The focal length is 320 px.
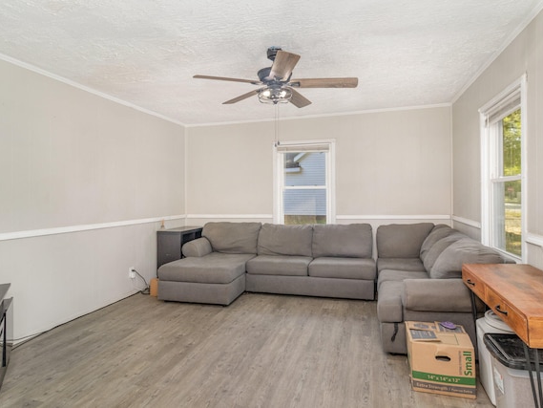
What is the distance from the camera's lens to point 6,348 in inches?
94.0

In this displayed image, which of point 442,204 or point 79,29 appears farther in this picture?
point 442,204

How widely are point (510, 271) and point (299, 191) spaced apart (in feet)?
11.3

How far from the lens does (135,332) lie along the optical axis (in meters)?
3.14

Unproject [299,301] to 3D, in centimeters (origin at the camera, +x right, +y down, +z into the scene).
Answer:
(35, 125, 409)

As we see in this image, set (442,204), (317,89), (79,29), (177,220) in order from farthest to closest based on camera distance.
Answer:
(177,220) > (442,204) > (317,89) > (79,29)

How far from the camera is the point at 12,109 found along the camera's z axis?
2.88m

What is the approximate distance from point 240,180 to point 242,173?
4.7 inches

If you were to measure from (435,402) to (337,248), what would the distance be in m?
2.57

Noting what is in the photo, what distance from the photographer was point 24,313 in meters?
2.95

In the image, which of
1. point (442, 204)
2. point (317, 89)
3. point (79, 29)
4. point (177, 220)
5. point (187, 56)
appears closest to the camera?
point (79, 29)

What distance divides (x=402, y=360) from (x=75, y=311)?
3313 millimetres

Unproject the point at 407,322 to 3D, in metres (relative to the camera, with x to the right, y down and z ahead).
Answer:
(1.07, 0.93, 2.51)

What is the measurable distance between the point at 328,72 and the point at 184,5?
1.61 m

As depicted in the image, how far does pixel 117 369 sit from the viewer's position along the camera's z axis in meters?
2.48

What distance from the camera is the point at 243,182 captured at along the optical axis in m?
5.47

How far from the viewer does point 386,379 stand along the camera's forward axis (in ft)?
7.59

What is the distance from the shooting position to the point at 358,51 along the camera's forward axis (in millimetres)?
2824

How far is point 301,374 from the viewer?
2408mm

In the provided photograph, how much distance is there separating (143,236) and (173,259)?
539mm

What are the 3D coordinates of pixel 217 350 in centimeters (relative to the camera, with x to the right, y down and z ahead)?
(-48, 128, 279)

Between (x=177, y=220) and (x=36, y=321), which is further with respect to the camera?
(x=177, y=220)

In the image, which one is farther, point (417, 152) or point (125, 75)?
point (417, 152)
